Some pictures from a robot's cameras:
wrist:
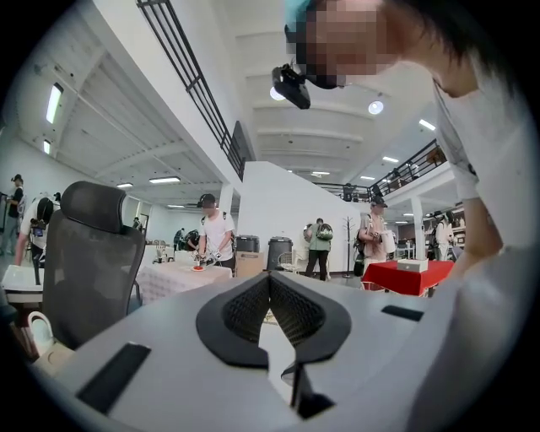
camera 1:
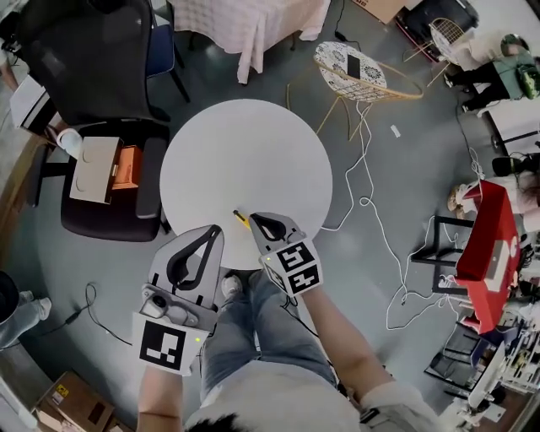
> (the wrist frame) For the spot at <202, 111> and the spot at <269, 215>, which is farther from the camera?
The spot at <269, 215>
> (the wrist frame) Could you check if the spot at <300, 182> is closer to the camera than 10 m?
Yes
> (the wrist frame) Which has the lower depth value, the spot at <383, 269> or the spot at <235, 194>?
The spot at <383, 269>
